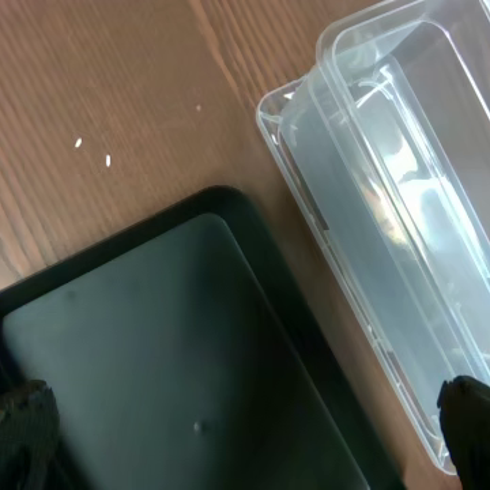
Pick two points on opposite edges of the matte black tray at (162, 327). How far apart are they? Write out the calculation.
Physical span ≈ 18.9 cm
Edge pixels: (54, 467), (317, 326)
Span in pixels = √((317 − 54)² + (467 − 326)²) = 298 px
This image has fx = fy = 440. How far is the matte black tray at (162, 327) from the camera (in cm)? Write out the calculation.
Depth = focal length × physical span / span in pixels = 440 × 18.9 / 298 = 27.9 cm
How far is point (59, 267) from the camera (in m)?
0.263
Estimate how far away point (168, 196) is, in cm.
30.6
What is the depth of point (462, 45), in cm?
30.1
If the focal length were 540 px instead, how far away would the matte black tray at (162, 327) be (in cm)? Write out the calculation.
Depth = focal length × physical span / span in pixels = 540 × 18.9 / 298 = 34.2 cm
